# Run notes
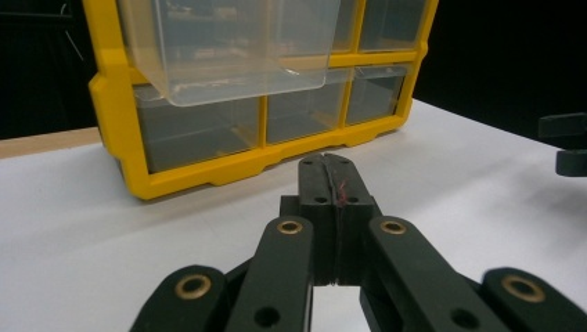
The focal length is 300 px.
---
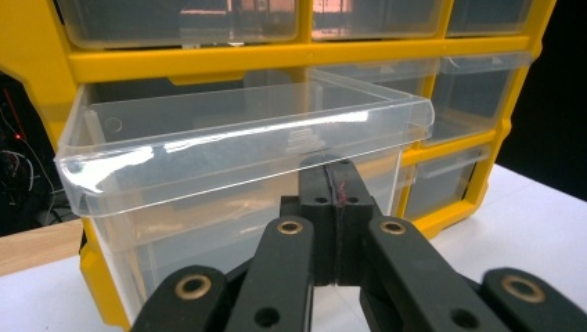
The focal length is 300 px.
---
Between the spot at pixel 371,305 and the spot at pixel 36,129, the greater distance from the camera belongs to the spot at pixel 36,129.
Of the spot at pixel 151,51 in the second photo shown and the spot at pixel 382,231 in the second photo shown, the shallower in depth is the spot at pixel 382,231 in the second photo shown.
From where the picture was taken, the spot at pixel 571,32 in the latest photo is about 1.013 meters away.
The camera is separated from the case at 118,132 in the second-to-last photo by 0.224 meters.
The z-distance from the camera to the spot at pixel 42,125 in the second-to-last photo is 1.412 meters.
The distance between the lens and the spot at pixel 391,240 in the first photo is 0.070 meters.
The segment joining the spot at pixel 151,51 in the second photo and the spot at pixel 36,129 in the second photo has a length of 1.869 meters.
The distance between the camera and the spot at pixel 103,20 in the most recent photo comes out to 0.131 meters.
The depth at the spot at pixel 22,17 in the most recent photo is 0.111 meters.
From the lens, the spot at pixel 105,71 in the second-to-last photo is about 0.200 meters away.
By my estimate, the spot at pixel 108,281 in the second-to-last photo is 0.200 meters from the camera.
